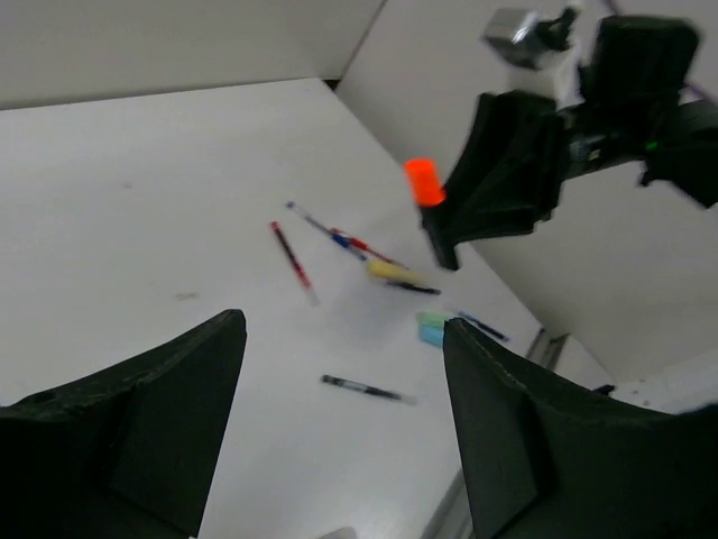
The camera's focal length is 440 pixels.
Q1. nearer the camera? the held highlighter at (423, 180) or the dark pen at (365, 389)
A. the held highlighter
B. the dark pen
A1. A.

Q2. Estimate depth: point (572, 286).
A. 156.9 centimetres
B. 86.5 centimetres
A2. B.

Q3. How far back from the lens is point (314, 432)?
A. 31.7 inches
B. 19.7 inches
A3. B.

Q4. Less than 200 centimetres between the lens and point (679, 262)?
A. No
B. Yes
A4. B.

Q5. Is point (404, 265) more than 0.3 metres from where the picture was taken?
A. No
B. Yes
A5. B.

